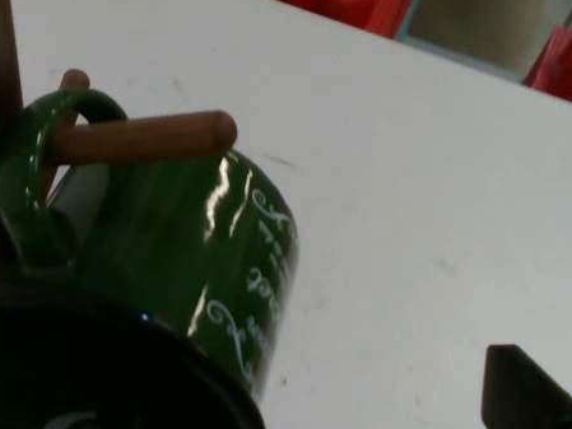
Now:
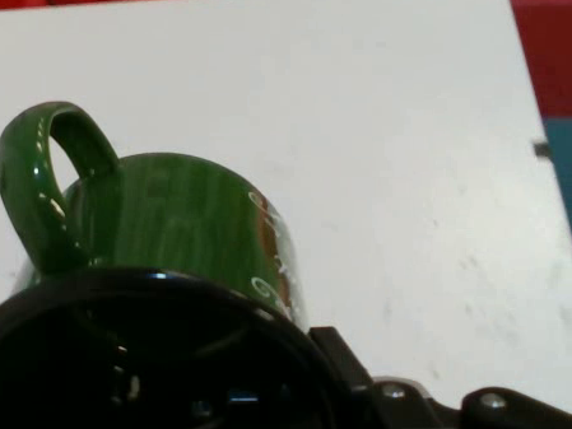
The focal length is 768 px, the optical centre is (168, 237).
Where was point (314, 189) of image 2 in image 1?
[475, 294]
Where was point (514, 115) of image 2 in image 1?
out of view
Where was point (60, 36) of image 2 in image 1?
[273, 31]
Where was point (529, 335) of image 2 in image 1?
out of view
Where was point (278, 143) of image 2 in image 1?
[454, 232]
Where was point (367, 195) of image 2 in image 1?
[526, 324]
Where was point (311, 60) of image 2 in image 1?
[513, 163]
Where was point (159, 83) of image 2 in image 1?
[355, 121]
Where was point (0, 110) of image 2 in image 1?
[193, 80]
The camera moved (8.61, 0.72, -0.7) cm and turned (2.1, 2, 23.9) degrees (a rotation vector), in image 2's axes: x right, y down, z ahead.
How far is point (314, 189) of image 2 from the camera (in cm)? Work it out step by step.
In image 1: (475, 294)
Lens distortion: small
Corrected for the turn = (475, 294) rotated by (-2.1, -2, -23.9) degrees = (448, 198)
Shift in x = 448 - 314 = 134 px
Pixels from centre = 448 - 168 = 280 px
Depth = (focal length × move right - pixels from centre × move ahead) / shift = (768 × 8.61 - 280 × (-0.7)) / 134 = (6612.48 - (-196)) / 134 = 6808.48 / 134 = 50.8 cm
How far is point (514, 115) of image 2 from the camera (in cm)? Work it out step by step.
In image 1: out of view, so can't triangulate
Depth by eye ≈ 52.4 cm
